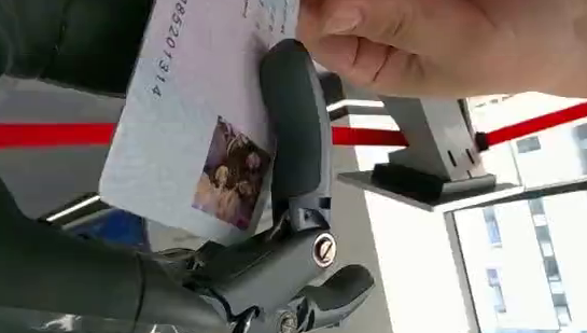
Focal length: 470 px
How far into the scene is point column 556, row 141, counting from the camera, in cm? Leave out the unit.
315.7
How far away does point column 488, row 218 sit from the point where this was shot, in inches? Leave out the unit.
136.8
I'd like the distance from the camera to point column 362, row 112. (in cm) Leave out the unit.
323.2
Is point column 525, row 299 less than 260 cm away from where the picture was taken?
no
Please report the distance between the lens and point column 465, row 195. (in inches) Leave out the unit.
46.2
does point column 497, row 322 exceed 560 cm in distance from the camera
no
